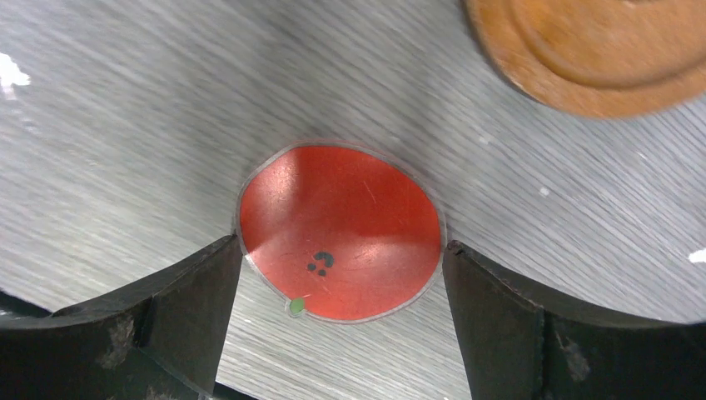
- Robot, how far are your fingertips from the red coaster near (341,232)? Use centimeters.
- about 0.9 cm
